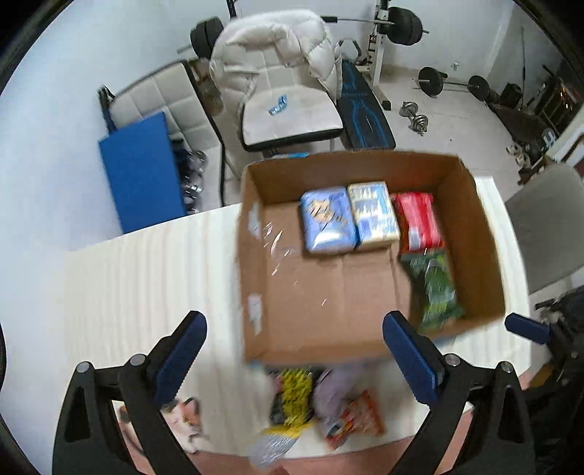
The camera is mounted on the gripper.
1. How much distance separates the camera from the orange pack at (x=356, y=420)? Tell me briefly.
264mm from the camera.
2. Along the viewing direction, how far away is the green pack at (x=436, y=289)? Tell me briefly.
Looks like 274mm.
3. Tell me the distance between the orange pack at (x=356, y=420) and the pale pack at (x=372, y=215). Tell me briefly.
Somewhere around 322mm.
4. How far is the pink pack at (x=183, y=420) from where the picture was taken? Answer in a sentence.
It's about 284mm away.
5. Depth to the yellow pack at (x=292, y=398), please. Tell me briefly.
274mm.
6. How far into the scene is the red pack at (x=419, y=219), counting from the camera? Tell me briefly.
Maybe 321mm.
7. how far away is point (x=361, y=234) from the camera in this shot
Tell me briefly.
Approximately 315mm.
